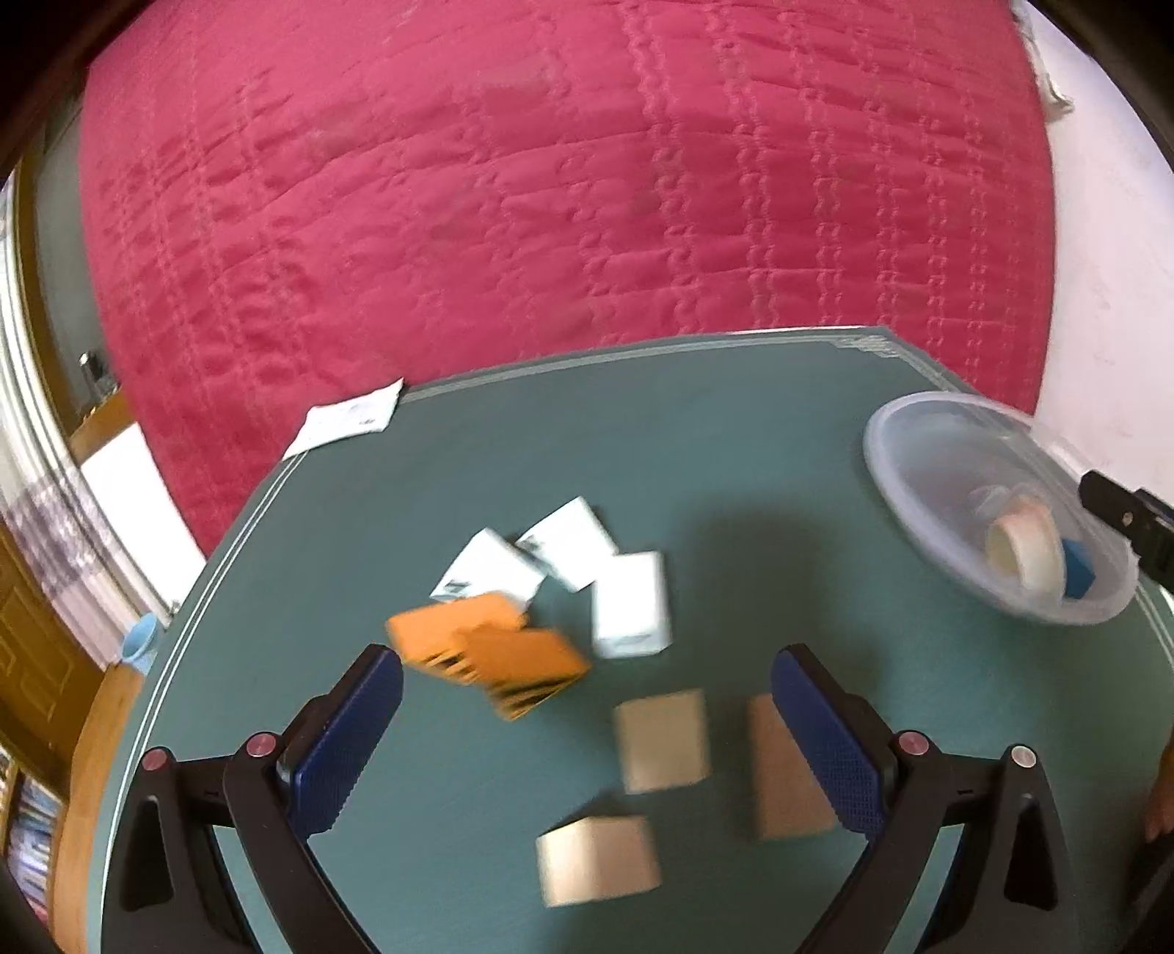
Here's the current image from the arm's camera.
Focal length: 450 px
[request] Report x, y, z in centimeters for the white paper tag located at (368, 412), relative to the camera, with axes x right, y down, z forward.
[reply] [-25.6, -12.1, 46.9]
